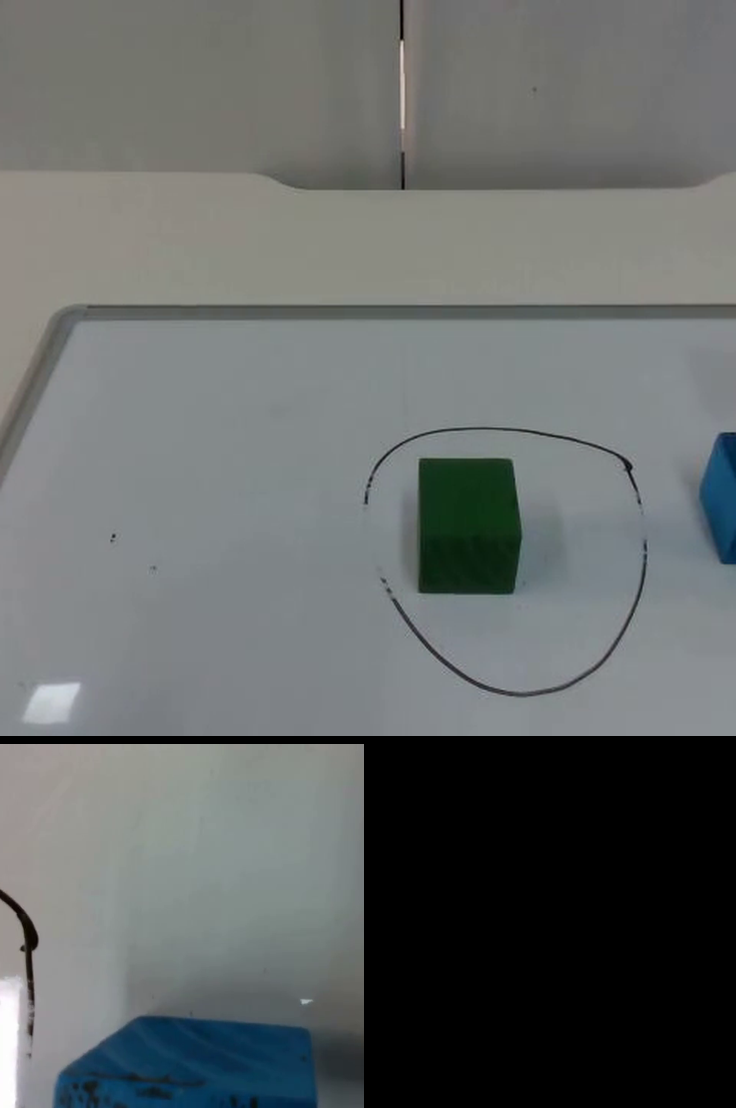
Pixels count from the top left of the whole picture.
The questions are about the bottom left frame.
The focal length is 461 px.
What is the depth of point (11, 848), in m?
0.146
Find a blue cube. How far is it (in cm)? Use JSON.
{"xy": [196, 1067], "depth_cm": 9.7}
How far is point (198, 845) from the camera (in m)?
0.138
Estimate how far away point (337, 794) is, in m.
0.132
